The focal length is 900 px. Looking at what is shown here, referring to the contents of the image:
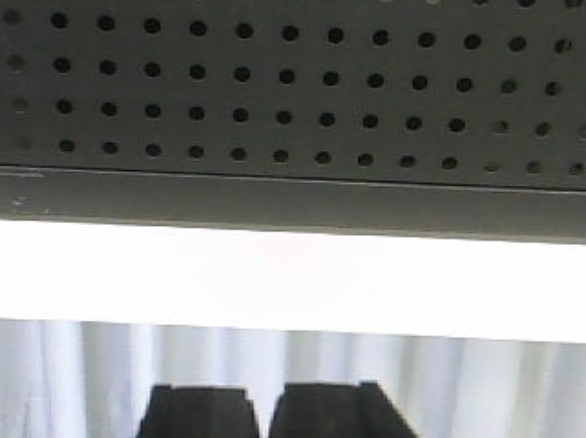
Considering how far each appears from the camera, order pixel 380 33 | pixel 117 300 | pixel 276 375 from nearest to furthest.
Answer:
1. pixel 380 33
2. pixel 117 300
3. pixel 276 375

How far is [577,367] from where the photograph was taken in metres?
1.281

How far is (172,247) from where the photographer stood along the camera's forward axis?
34.8 centimetres

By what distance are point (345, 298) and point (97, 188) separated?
10.3 cm

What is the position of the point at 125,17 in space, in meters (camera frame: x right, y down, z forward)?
(-0.057, -0.069, 0.308)

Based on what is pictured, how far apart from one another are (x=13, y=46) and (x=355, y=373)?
933mm

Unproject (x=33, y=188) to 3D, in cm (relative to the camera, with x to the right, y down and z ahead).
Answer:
(-9.8, -1.1, 34.0)

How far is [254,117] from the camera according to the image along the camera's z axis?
329 mm

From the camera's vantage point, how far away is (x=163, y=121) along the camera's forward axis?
1.076 feet

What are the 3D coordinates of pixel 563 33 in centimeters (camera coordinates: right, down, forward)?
(9.3, -6.4, 31.7)

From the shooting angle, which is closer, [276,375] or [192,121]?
[192,121]

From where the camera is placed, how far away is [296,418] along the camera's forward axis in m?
0.101

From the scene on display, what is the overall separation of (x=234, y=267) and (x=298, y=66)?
8.1 cm

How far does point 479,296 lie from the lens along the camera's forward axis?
348 millimetres

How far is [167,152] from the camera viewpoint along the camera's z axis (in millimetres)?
335

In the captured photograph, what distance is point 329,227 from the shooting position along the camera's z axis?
1.165 feet

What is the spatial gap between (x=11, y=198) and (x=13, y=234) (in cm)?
1.4

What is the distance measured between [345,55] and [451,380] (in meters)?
1.028

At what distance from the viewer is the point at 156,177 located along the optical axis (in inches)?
13.38

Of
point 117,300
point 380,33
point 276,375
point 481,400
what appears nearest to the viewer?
point 380,33

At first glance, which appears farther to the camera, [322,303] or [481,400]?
[481,400]

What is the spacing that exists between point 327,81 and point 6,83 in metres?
0.114

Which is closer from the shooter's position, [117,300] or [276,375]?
[117,300]
